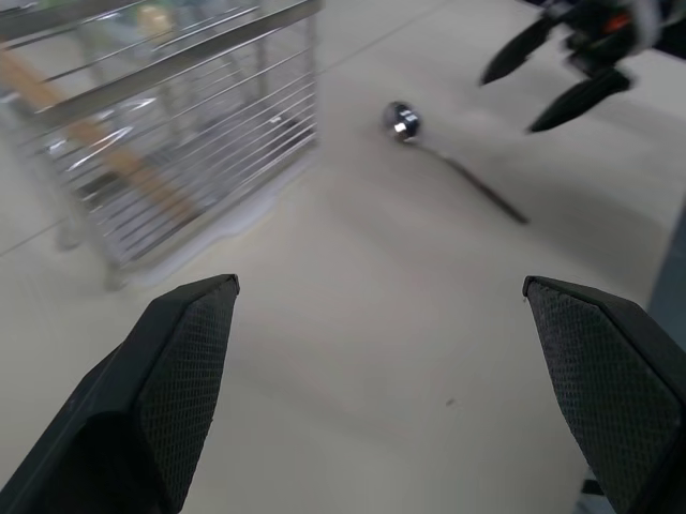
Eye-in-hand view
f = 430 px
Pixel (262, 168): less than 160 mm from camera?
No
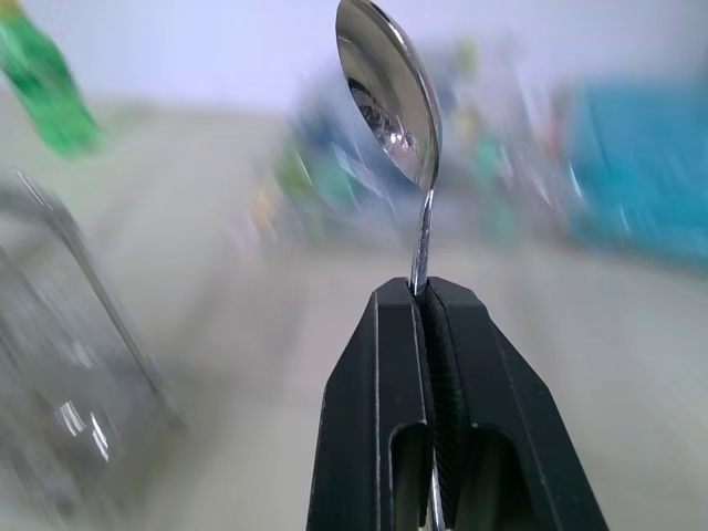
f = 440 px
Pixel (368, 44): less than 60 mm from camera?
No
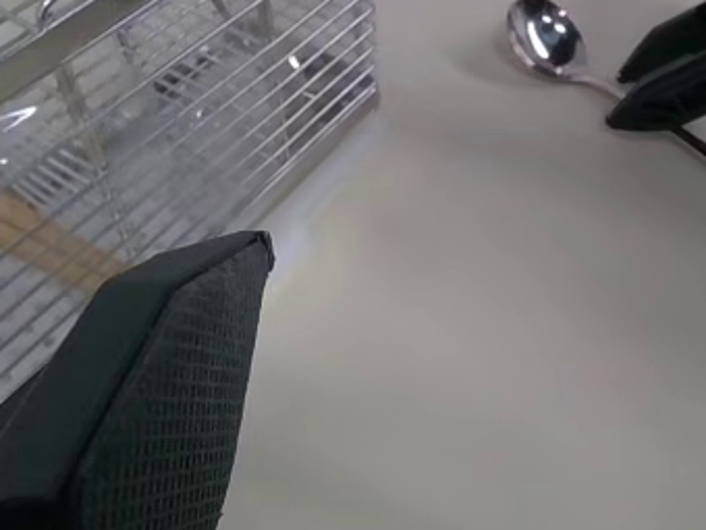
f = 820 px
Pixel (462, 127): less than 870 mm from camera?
Yes
